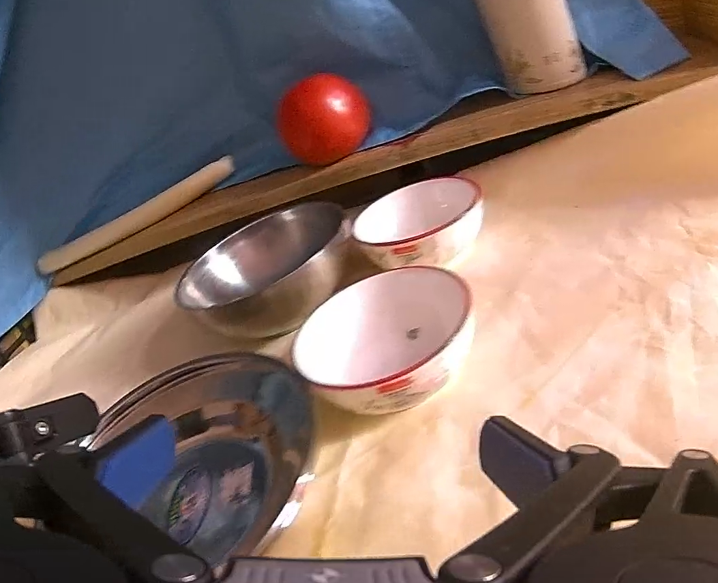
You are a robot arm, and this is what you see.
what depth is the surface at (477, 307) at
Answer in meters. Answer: 0.262
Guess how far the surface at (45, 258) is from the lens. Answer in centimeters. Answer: 46.2
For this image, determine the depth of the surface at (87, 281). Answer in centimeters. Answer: 48.7
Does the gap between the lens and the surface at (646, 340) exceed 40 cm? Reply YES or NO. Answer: NO
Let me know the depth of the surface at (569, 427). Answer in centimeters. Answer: 17.6
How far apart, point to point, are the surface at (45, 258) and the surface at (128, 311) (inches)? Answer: 4.8
